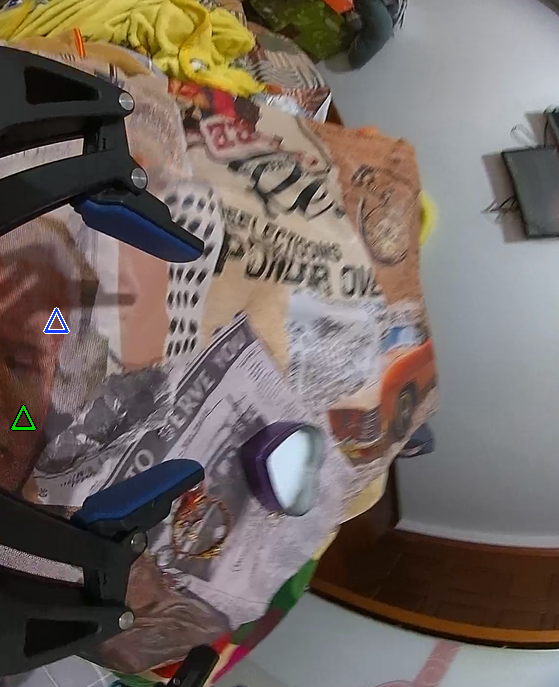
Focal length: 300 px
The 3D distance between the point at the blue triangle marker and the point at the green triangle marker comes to 2.3 inches.
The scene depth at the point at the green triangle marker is 4.3 inches.
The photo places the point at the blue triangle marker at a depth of 5.2 inches.
